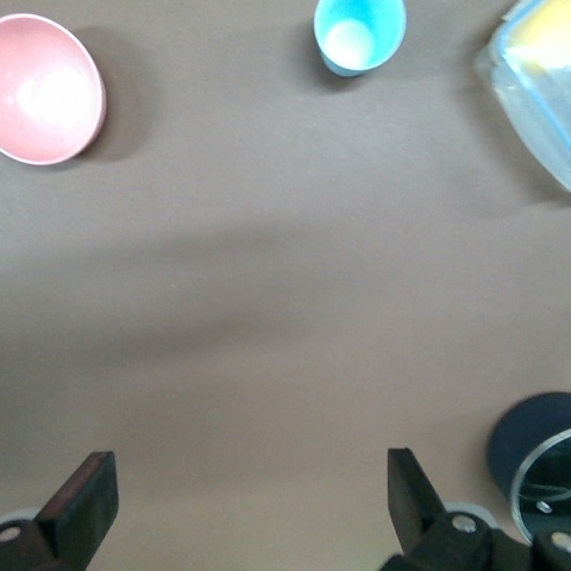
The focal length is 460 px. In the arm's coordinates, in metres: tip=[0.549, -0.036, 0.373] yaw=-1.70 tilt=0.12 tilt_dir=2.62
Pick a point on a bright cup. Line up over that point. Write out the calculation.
Bright cup: pixel (359, 32)
Going straight down, the gripper lands at: (287, 266)
Error right in the picture ≈ 0.076 m
Error up in the picture ≈ 0.241 m
Picture right, in the arm's axes = (cos(yaw), sin(yaw)) = (cos(-1.70), sin(-1.70)) = (-0.129, -0.992)
Picture up, in the arm's axes = (-sin(yaw), cos(yaw)) = (0.992, -0.129)
Move = error right * picture right + error up * picture up = 0.076 * (-0.129, -0.992) + 0.241 * (0.992, -0.129) = (0.229, -0.106) m
New position = tip + move = (0.549, -0.036) + (0.229, -0.106) = (0.778, -0.142) m
Distance to move = sqrt(0.229^2 + (-0.106)^2) = 0.252 m
Lined up before moving (within 0.02 m)? 0.252 >= 0.02, so no
